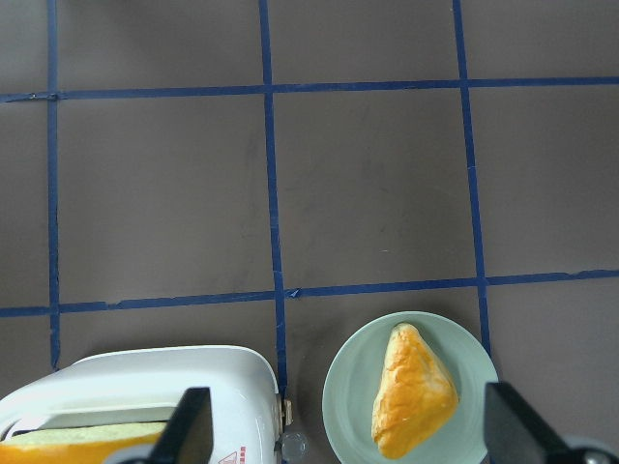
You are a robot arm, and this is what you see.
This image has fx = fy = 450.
Input: Is the point at (236,448) more than 50 centimeters from where the picture was taken?
Output: no
Input: Taking depth into account, what's the distance between the point at (437,154) and the point at (361,362)?
Output: around 25.9 centimeters
Input: Give me the range from the camera to the point at (5,345).
Output: around 48.3 centimeters
